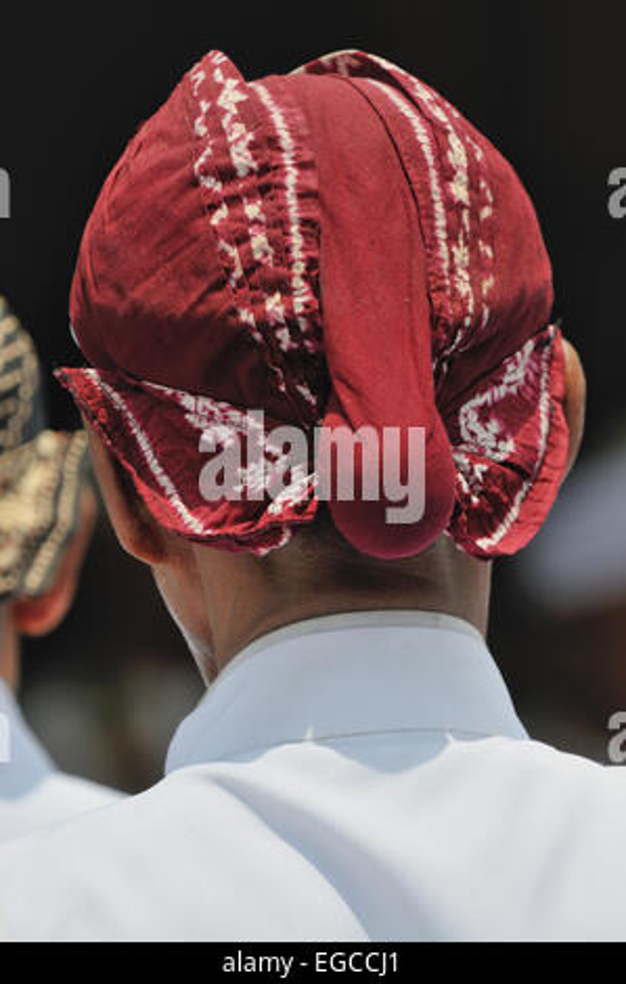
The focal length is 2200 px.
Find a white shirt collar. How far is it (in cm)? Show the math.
Location: (350, 687)
Endpoints: (179, 729), (493, 666)
Size in pixels = sqrt((493 - 179)^2 + (729 - 666)^2) = 320 px
True size ≈ 12.2 cm
Depth = focal length * true size / size in pixels = 2200 * 12.2 / 320 = 83.9 cm
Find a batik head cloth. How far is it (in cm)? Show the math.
Location: (323, 306)
Endpoints: (122, 160), (557, 478)
Size in pixels = sqrt((557 - 122)^2 + (478 - 160)^2) = 539 px
True size ≈ 21.0 cm
Depth = focal length * true size / size in pixels = 2200 * 21.0 / 539 = 85.7 cm
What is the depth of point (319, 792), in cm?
81.1
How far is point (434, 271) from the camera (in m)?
0.853
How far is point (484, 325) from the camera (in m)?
0.857
